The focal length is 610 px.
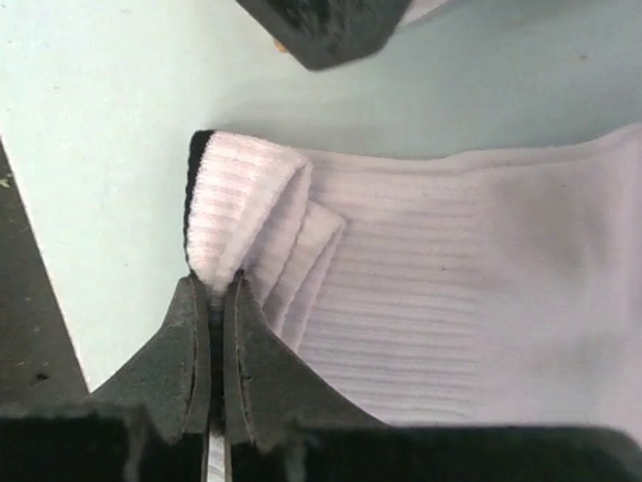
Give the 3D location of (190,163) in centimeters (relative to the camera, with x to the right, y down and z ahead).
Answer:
(-3.2, -1.9, 14.6)

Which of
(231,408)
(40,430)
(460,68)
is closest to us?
(40,430)

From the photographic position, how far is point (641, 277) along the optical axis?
0.17 m

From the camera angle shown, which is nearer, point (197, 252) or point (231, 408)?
point (231, 408)

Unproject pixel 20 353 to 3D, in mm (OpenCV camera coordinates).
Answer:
(-89, 34, 169)

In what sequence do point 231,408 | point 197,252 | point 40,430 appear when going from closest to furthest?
point 40,430
point 231,408
point 197,252

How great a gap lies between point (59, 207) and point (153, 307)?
36 mm

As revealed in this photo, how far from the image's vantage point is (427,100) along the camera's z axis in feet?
0.52

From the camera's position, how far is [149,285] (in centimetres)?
15.6

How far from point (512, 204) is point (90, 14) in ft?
0.38

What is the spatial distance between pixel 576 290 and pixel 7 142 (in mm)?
149

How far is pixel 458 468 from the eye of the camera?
0.111ft

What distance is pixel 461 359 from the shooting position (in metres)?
0.17

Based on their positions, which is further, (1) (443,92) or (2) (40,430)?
(1) (443,92)

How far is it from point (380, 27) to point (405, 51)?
74 mm

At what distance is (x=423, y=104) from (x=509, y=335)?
63 millimetres

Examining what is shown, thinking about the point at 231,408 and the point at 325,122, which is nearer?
the point at 231,408

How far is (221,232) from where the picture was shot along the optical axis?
138 millimetres

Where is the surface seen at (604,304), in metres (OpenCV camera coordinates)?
(0.070, 0.016, 0.166)

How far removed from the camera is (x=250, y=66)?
0.15m

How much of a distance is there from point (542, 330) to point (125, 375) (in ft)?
0.39

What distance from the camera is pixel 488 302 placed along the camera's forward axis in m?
0.16

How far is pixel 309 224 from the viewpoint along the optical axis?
0.492ft
